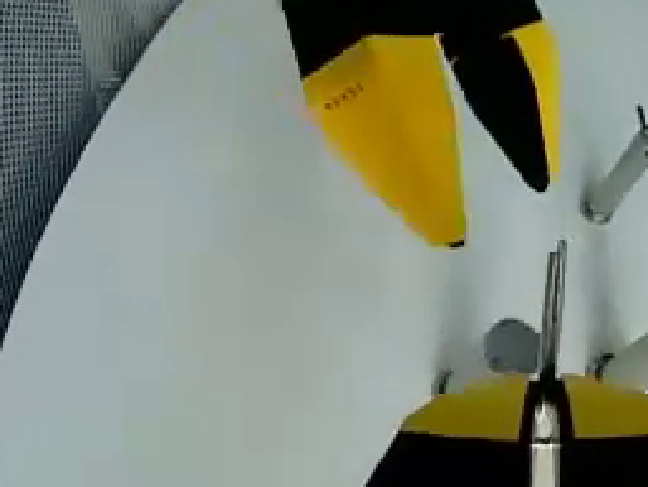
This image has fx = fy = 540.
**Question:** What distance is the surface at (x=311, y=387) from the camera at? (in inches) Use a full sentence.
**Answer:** Along the camera's viewing axis, the surface at (x=311, y=387) is 8 in out.

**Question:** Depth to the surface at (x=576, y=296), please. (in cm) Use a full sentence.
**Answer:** The distance between the lens and the surface at (x=576, y=296) is 23 cm.

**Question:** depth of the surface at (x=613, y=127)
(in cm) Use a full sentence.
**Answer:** The estimated depth of the surface at (x=613, y=127) from the camera is 29 cm.

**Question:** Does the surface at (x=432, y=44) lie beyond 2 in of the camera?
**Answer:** Yes

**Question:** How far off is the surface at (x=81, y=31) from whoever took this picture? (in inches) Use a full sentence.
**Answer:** The surface at (x=81, y=31) lies at roughly 11 in from the camera.

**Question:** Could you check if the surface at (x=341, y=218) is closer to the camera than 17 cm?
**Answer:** No

